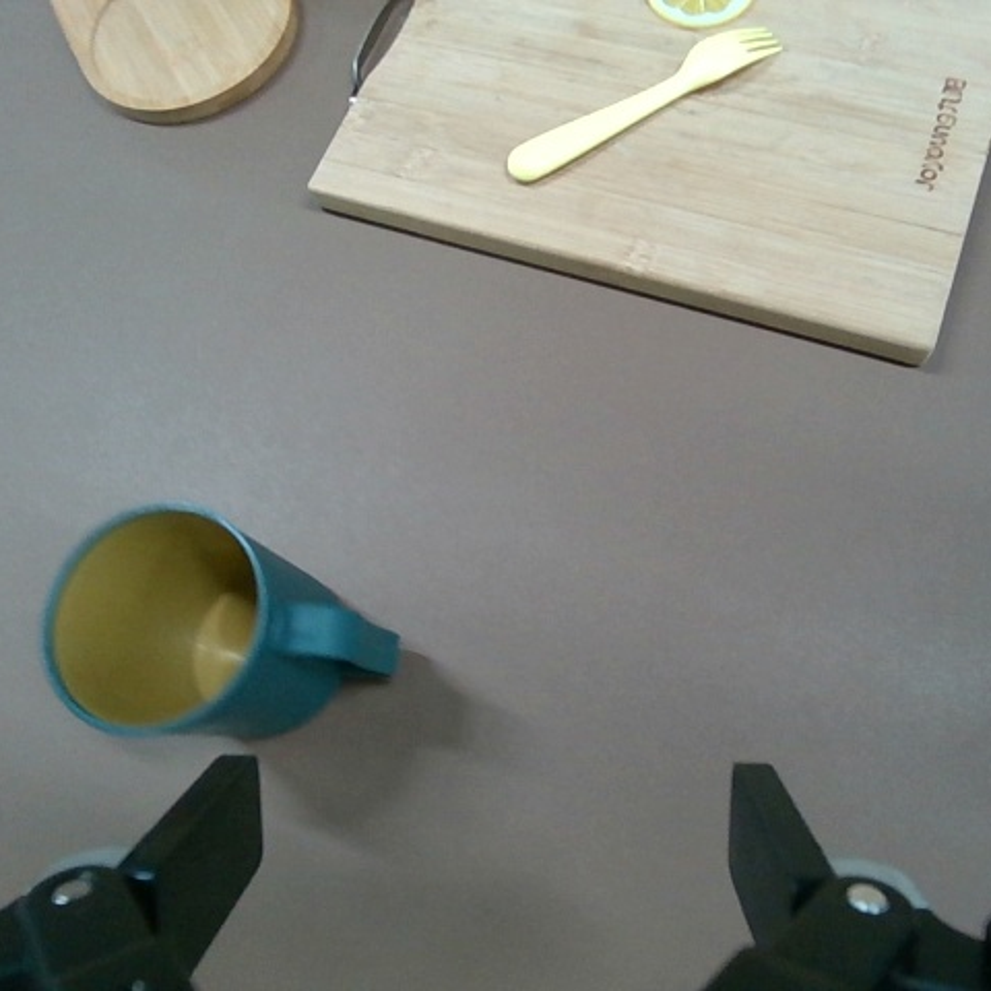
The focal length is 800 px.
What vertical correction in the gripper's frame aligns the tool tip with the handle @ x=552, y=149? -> Up by 8.7 inches
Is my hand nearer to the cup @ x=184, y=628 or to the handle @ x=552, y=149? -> The cup
